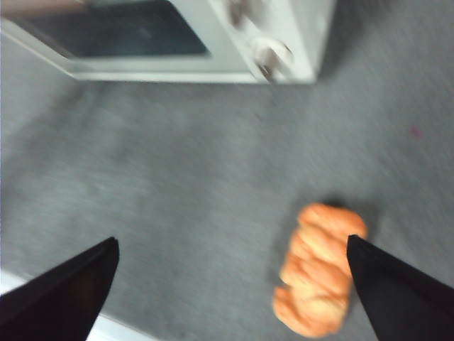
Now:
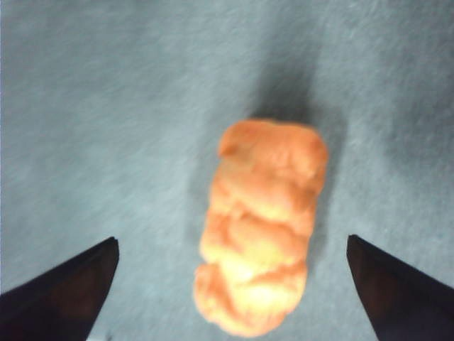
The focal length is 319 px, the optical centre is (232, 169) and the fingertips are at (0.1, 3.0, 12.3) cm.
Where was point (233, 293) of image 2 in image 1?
[298, 305]
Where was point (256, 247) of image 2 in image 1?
[318, 275]
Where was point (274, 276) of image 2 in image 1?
[327, 297]
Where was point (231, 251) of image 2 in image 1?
[302, 277]
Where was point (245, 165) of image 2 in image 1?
[315, 227]
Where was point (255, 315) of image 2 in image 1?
[312, 319]
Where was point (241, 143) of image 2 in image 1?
[313, 214]
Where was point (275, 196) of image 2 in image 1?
[332, 247]
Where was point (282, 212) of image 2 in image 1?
[336, 258]
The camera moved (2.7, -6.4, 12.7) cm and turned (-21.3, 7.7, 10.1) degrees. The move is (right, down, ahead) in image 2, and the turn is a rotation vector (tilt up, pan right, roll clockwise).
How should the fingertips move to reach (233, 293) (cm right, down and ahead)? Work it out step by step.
Same point in image 1: (298, 305)
Lens distortion: small
Corrected for the turn = (298, 305) rotated by (21.3, -7.7, -10.1) degrees = (261, 170)
Disparity in y = 170 - 293 = -123 px
Pixels from centre = 170 - 169 = 1 px
Depth = (focal length * move down - pixels from centre * move ahead) / disparity = (319 * (-6.4) - 1 * 12.7) / (-123) = (-2041.6 - 12.7) / (-123) = -2054.3 / (-123) = 16.7 cm
Right of the camera = (x - centre x) * depth / focal length = (233 - 232) * 16.7 / 319 = 0.1 cm
Down from the camera = (y - centre y) * depth / focal length = (293 - 169) * 16.7 / 319 = 6.5 cm
Offset = (right, down, depth) - fingertips = (0.1, 6.5, 16.7) - (0.1, 3.0, 12.3) = (0.0, 3.5, 4.4) cm
Would the fingertips close on that exact spot? no
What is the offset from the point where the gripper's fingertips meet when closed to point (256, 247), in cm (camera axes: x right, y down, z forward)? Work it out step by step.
Same point in image 1: (318, 275)
Lens distortion: small
Corrected for the turn = (318, 275) rotated by (21.3, -7.7, -10.1) degrees = (276, 140)
Disparity in y = 140 - 247 = -107 px
Pixels from centre = 140 - 169 = -29 px
Depth = (focal length * move down - pixels from centre * move ahead) / disparity = (319 * (-6.4) - (-29) * 12.7) / (-107) = (-2041.6 - (-368.3)) / (-107) = -1673.3 / (-107) = 15.6 cm
Right of the camera = (x - centre x) * depth / focal length = (256 - 232) * 15.6 / 319 = 1.2 cm
Down from the camera = (y - centre y) * depth / focal length = (247 - 169) * 15.6 / 319 = 3.8 cm
Offset = (right, down, depth) - fingertips = (1.2, 3.8, 15.6) - (0.1, 3.0, 12.3) = (1.1, 0.8, 3.3) cm
Would the fingertips close on that exact spot? no
